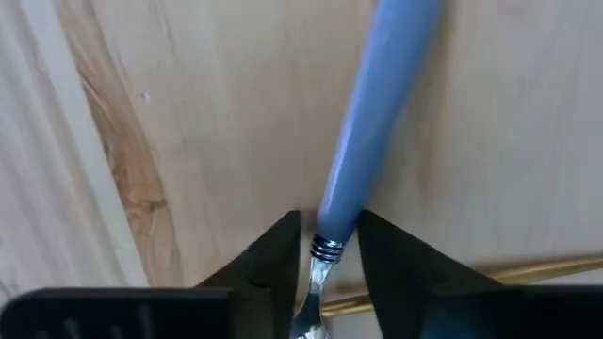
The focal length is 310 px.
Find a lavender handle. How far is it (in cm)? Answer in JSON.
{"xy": [405, 18], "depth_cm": 7.9}
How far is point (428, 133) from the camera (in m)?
0.098
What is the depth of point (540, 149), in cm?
10.2
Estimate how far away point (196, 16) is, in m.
0.086
